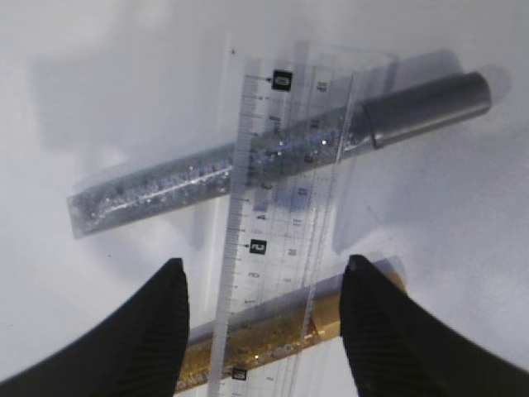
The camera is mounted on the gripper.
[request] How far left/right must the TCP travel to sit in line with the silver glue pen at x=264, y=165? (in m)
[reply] 0.001 m to the right
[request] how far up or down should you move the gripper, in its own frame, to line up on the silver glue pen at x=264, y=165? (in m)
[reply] 0.029 m up
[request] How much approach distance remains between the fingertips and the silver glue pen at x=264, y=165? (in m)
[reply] 0.010 m
